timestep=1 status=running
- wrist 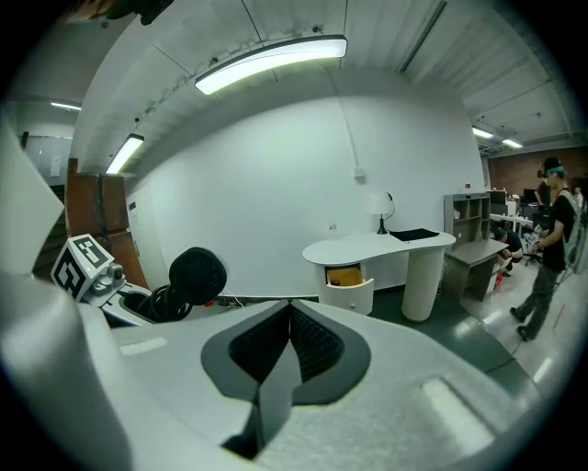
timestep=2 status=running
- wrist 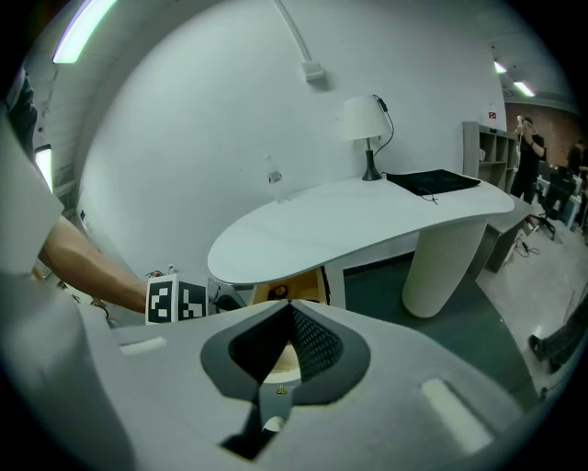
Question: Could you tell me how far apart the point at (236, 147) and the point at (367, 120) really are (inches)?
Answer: 24.5 inches

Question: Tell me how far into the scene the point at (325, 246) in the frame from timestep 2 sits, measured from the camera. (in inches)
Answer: 11.9 inches

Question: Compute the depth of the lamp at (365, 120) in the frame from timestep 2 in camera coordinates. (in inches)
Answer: 15.8 inches

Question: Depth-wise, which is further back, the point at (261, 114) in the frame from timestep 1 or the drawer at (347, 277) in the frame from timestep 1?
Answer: The point at (261, 114) in the frame from timestep 1

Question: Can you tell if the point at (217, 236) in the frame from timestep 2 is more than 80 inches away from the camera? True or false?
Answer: False

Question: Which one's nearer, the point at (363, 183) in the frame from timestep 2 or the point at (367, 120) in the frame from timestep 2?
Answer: The point at (367, 120) in the frame from timestep 2

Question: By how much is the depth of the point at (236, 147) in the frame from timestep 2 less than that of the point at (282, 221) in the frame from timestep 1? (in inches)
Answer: 28.8 inches

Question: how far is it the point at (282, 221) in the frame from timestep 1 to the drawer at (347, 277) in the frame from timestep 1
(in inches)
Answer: 31.1 inches

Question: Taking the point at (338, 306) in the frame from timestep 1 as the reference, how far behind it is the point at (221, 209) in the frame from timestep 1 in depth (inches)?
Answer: 31.7 inches

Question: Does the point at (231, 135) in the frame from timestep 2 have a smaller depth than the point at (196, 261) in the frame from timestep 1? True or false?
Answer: False

